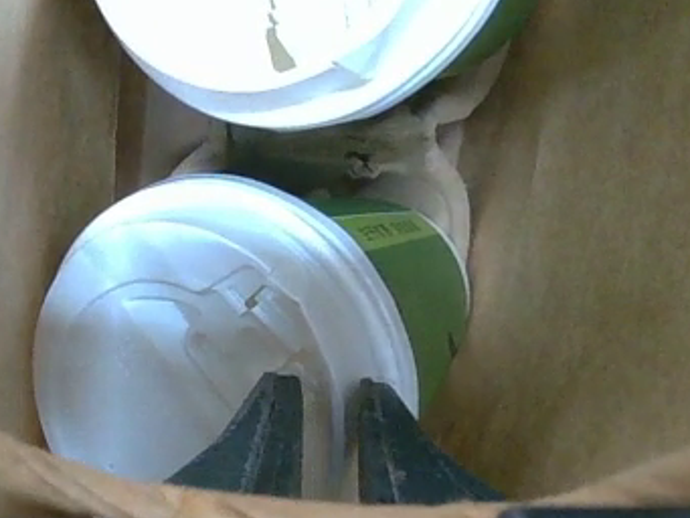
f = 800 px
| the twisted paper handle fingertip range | 70 mm |
